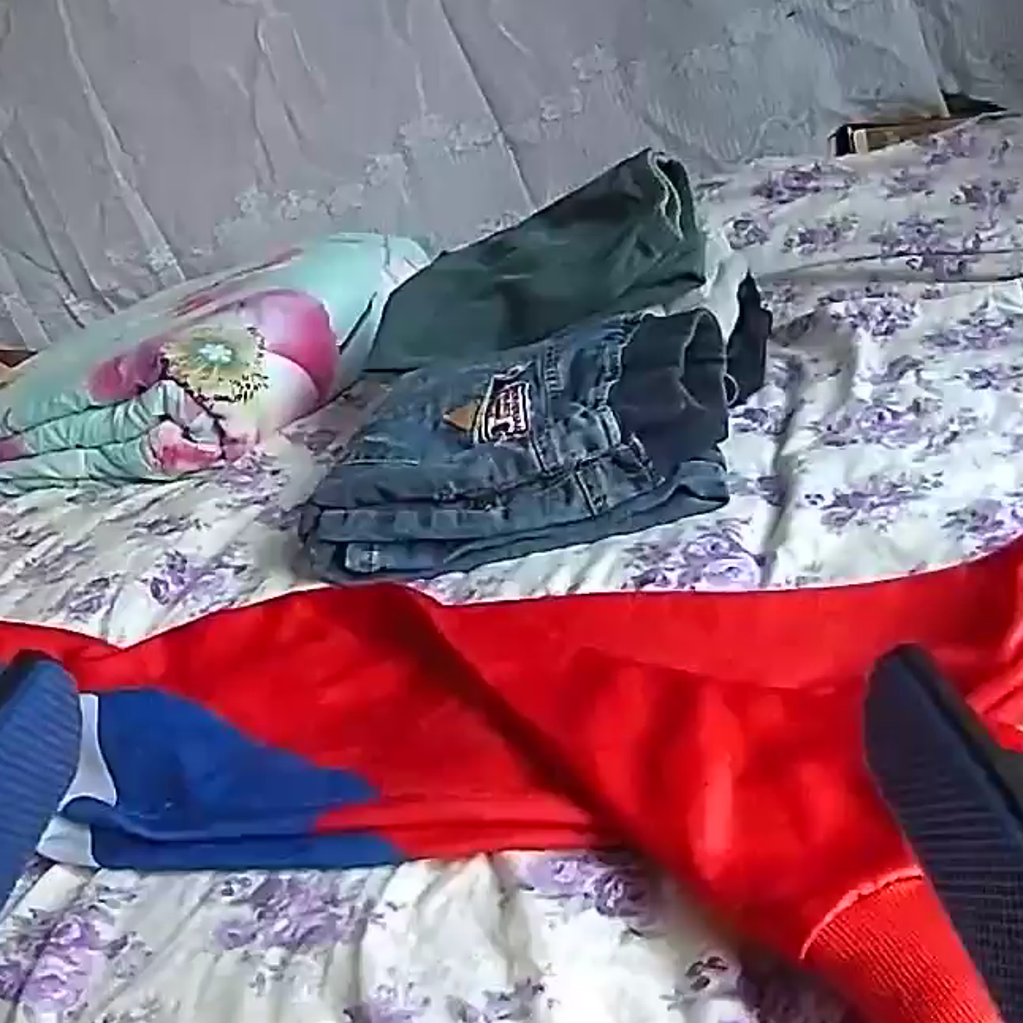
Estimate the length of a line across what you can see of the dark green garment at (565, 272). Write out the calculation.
Physical span ≈ 25.1 cm
Endpoints: (375, 371), (693, 206)
Span in the image = √((693 - 375)² + (371 - 206)²) = 358 px
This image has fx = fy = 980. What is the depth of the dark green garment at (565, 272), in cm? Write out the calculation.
Distance from the camera = focal length × physical span / span in the image = 980 × 25.1 / 358 = 68.7 cm
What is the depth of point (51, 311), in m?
1.288
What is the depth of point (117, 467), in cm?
80.4
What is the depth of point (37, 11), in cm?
113.0
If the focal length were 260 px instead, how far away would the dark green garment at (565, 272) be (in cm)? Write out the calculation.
Distance from the camera = focal length × physical span / span in the image = 260 × 25.1 / 358 = 18.2 cm
